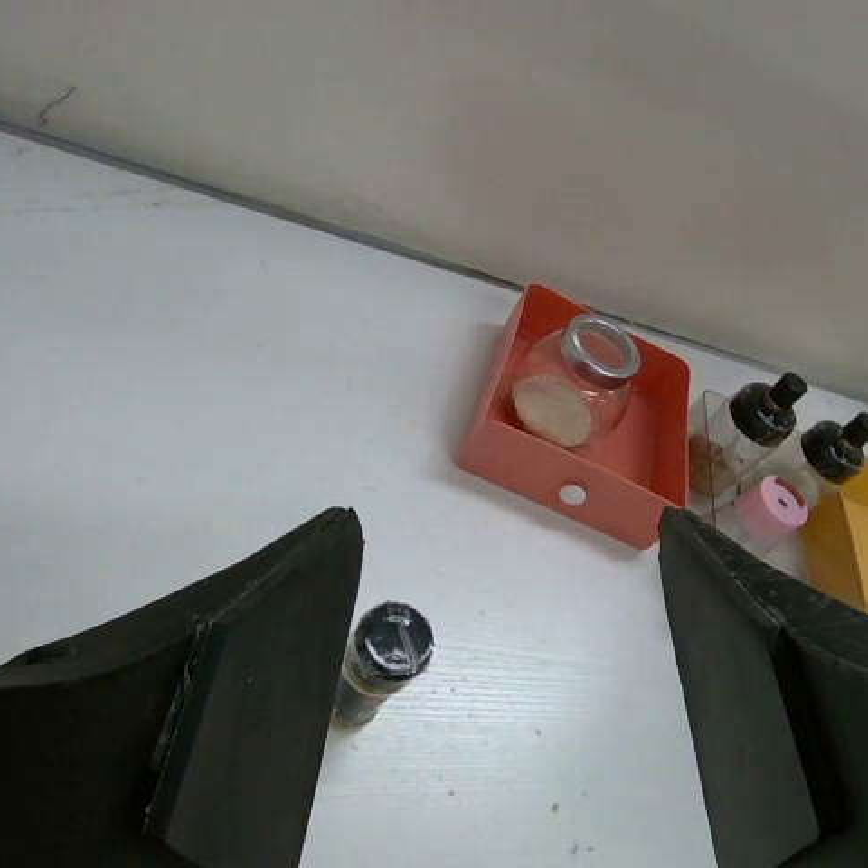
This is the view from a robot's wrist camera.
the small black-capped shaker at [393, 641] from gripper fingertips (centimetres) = 23
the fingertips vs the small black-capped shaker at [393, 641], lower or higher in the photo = higher
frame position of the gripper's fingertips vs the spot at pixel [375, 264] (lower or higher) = lower
